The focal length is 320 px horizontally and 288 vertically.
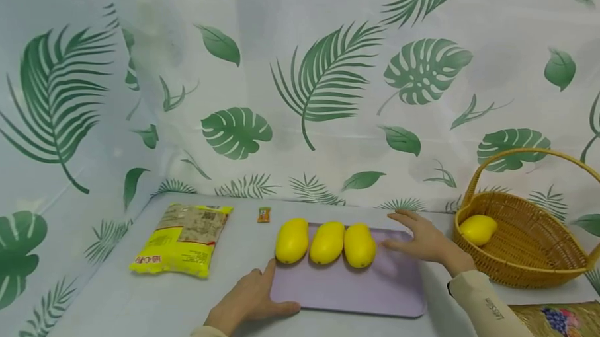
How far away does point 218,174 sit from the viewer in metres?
0.779

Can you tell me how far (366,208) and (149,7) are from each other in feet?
2.085

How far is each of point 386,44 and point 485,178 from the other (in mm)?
458

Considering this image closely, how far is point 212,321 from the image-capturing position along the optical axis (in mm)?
477

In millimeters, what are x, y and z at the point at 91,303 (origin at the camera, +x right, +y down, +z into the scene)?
(-360, 261, 607)

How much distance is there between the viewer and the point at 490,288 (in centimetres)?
43.9

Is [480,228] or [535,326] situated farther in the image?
[480,228]

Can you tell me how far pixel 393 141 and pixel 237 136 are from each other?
1.102 ft

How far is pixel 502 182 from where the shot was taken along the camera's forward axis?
0.730 m

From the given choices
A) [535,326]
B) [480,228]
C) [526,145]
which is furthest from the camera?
[480,228]

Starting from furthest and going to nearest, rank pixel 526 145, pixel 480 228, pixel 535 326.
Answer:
pixel 480 228 → pixel 526 145 → pixel 535 326

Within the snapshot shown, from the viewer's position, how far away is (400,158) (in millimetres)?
680

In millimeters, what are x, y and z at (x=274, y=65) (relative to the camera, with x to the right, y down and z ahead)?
(-44, -205, 577)

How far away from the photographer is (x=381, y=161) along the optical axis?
0.693 m

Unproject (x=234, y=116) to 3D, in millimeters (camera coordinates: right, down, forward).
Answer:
(-132, -119, 674)

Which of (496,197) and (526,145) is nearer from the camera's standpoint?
(526,145)

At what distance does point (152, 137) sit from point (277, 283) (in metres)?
0.400

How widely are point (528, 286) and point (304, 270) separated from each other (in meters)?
0.456

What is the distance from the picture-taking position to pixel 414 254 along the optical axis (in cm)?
53.2

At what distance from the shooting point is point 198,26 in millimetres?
541

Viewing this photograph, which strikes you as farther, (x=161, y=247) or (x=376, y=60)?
(x=161, y=247)

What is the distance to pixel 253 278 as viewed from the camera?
22.74 inches

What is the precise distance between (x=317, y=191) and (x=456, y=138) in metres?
0.351
